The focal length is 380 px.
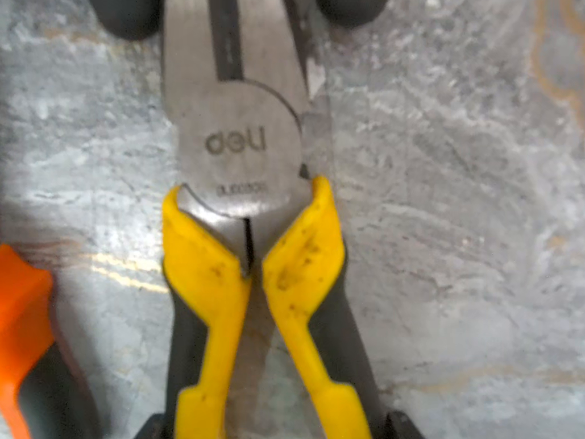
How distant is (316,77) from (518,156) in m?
0.043

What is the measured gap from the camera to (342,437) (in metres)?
0.079

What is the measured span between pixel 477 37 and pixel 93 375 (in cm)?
11.5

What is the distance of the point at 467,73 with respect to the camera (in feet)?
0.240

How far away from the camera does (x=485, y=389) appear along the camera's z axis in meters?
0.097

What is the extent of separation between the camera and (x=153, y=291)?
0.090 m

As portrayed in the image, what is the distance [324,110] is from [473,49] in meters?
0.029

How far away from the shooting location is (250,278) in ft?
0.237

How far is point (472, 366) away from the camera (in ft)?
0.311

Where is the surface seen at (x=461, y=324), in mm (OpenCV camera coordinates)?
(40, 23, 91)

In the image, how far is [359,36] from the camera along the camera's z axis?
7.1 centimetres

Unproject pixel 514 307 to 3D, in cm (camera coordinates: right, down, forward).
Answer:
(5.1, 1.9, 9.0)

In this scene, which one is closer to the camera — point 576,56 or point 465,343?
point 576,56

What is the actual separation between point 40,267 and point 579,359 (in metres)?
0.130

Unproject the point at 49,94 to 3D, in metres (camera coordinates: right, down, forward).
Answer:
(-0.049, -0.023, 0.075)

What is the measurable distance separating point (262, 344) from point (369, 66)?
0.210 feet

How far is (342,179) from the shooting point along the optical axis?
3.15 inches

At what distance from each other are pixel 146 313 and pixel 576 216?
9.8cm

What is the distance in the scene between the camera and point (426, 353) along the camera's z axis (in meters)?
0.094
